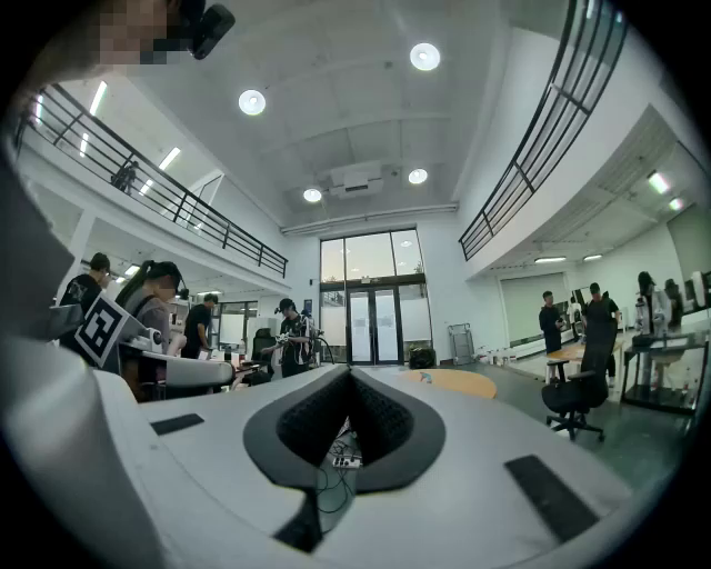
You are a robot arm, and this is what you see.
Tell me which of the bottle seen at 427,377 and the spot at pixel 254,203 is more distant from the lens.
The spot at pixel 254,203
If I drew a straight line from the spot at pixel 397,279 to the bottle seen at 427,377, how long would it be?
Around 4.29 m
Determine whether the spot at pixel 281,197 is positioned farther from the camera than the spot at pixel 376,152.
Yes
camera distance: the spot at pixel 217,198 less than the spot at pixel 397,279?
Yes
Give me the range from the camera to the spot at pixel 383,191.
Around 5.12 m
How long would a straight line from the spot at pixel 217,198 to the spot at pixel 376,152 be?
Around 4.17 m
